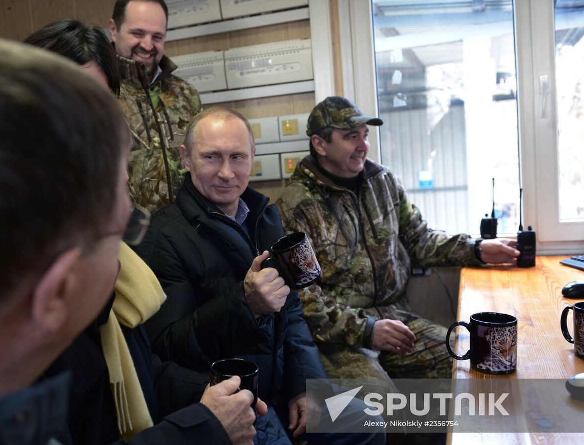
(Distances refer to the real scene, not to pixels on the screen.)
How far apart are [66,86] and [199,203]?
132 cm

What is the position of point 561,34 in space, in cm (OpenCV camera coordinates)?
(127, -89, 269)

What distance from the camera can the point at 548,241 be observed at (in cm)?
276

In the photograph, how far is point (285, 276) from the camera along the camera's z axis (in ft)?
4.68

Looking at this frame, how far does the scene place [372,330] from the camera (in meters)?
2.12

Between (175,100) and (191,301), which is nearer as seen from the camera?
(191,301)

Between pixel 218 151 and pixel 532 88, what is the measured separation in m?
1.67

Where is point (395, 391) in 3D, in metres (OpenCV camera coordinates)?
(0.38, 0.62, 2.09)

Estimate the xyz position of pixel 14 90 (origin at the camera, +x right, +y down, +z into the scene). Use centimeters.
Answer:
(-21, -10, 44)

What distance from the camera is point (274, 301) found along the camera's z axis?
4.85 feet

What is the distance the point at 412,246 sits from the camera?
2676 millimetres

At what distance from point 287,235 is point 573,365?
72 centimetres

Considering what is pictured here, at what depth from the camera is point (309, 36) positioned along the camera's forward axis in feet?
9.46

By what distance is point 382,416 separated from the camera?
2.01 metres

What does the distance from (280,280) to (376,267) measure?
1.03 metres

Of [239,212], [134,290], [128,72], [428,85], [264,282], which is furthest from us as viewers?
[428,85]

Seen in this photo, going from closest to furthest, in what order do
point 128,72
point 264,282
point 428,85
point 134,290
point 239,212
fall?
point 134,290 < point 264,282 < point 239,212 < point 128,72 < point 428,85

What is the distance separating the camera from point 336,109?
8.37ft

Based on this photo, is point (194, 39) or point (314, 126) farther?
point (194, 39)

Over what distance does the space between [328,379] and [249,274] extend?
26.6 inches

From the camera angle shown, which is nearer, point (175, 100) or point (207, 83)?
point (175, 100)

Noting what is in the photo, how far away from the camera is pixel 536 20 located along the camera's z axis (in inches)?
106

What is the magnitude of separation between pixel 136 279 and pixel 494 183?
216 centimetres
